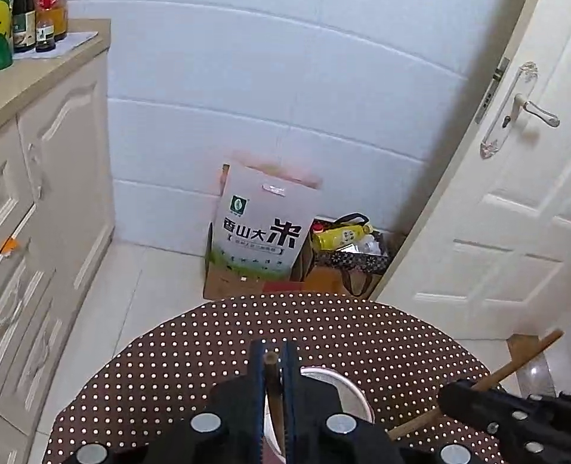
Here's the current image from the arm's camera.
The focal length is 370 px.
1. Can you tell how far the spot at pixel x=512, y=45 is from the camera?
A. 28 centimeters
B. 58 centimeters
C. 14 centimeters
B.
2. I need to know: is the spot at pixel x=57, y=402 over 140 centimeters from the camera?
A. Yes
B. No
B.
3. What's the z-distance of the spot at pixel x=546, y=313 from the camera?
A. 85 centimeters
B. 191 centimeters
C. 57 centimeters
D. 128 centimeters
D.
